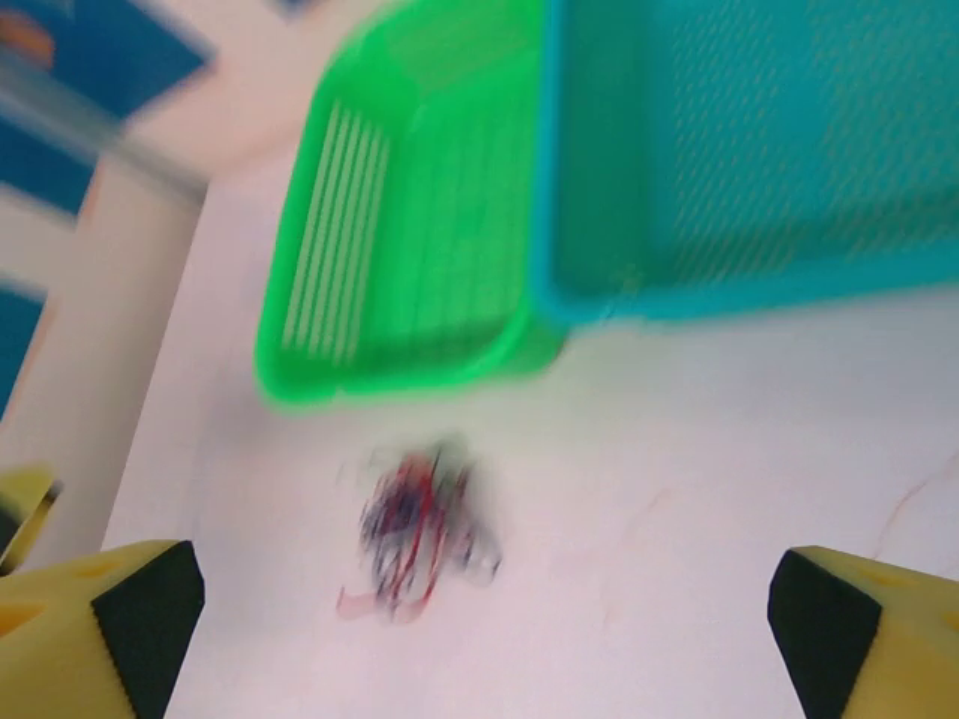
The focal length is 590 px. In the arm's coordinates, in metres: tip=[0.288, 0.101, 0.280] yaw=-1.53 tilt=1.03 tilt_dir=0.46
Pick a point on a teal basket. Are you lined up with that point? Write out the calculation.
Teal basket: pixel (746, 153)
Going straight down, the gripper lands at: (778, 611)
Gap right in the image ≈ 0.035 m (measured parallel to the ground, though from here the point appears left of the landing spot)
Gap up in the image ≈ 0.274 m
Image right, in the arm's axes = (cos(yaw), sin(yaw)) = (cos(-1.53), sin(-1.53)) = (0.041, -0.999)
Image up, in the arm's axes = (-sin(yaw), cos(yaw)) = (0.999, 0.041)
Move = gap right * image right + gap up * image up = 0.035 * (0.041, -0.999) + 0.274 * (0.999, 0.041) = (0.275, -0.024) m
New position = tip + move = (0.288, 0.101) + (0.275, -0.024) = (0.563, 0.077) m
Distance to move = sqrt(0.275^2 + (-0.024)^2) = 0.276 m
Lined up (within 0.02 m)? 0.276 >= 0.02, so no
